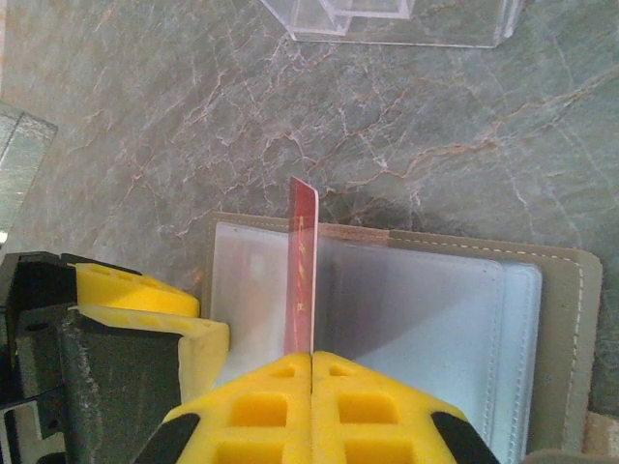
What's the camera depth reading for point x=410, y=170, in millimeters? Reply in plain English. Looking through the camera, point x=410, y=170 is about 131 mm away.
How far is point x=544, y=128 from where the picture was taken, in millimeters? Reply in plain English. As far as I can tell, point x=544, y=128 is 106 mm from the camera.
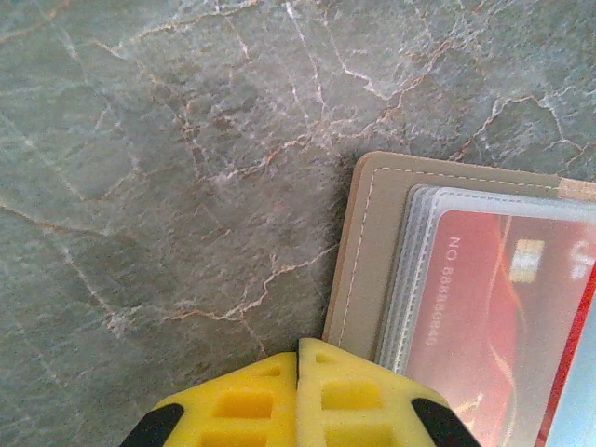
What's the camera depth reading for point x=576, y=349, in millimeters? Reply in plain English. Looking through the camera, point x=576, y=349 is about 103 mm away.
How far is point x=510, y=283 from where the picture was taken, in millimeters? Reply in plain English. As far as I can tell, point x=510, y=283 is 90 mm from the camera.
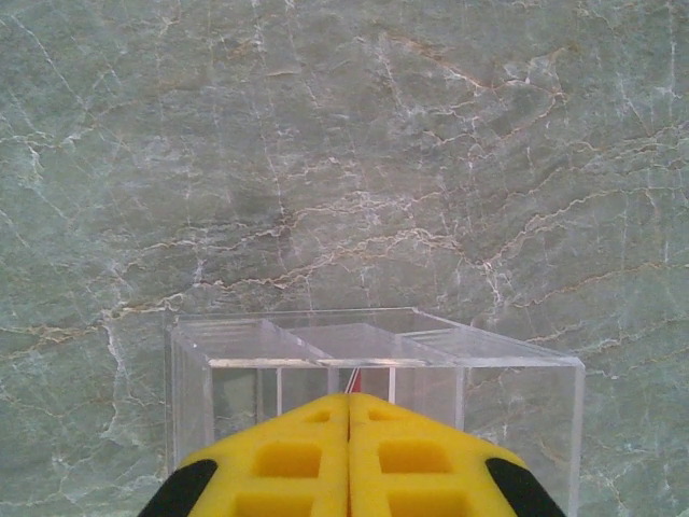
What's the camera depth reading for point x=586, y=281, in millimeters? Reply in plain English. Looking through the camera, point x=586, y=281 is about 188 mm away.
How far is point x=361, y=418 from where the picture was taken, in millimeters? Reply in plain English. As far as I can tell, point x=361, y=418 is 77 mm from the camera.
